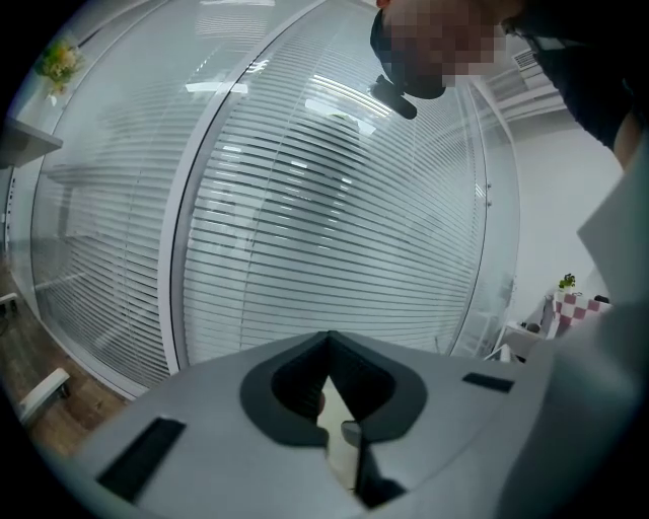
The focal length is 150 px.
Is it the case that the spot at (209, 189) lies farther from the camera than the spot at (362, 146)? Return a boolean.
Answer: False
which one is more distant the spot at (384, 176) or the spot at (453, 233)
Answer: The spot at (453, 233)
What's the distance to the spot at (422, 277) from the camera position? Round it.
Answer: 16 inches
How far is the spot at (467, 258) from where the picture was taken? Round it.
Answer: 18 inches
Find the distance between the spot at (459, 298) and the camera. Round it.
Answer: 20 inches
